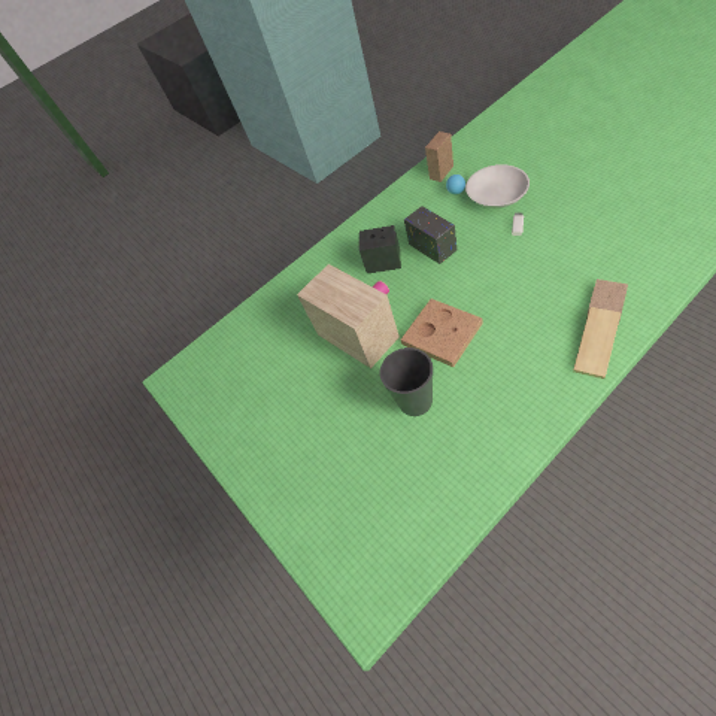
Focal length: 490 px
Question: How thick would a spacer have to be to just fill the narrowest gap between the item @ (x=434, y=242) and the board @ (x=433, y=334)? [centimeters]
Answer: 8.3 centimeters

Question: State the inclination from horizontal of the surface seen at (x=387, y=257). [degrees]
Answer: 90°

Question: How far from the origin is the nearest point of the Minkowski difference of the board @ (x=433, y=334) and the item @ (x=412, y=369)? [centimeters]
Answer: 4.7 centimeters

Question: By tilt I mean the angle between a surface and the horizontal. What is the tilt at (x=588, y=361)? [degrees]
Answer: 8°

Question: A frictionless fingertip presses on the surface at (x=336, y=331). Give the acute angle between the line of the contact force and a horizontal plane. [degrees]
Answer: 0°

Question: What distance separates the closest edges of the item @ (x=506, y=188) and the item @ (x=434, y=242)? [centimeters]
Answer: 8.8 centimeters

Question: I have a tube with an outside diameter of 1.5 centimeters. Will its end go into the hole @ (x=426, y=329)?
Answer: Yes

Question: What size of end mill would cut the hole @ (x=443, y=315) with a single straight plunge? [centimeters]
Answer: 2.6 centimeters

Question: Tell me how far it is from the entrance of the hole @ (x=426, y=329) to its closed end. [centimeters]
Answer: 1.1 centimeters

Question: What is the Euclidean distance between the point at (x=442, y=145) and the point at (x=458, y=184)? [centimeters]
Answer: 7.9 centimeters

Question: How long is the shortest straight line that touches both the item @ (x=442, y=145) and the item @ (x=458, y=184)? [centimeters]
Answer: 2.7 centimeters

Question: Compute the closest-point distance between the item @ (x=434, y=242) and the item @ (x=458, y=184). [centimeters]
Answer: 9.3 centimeters

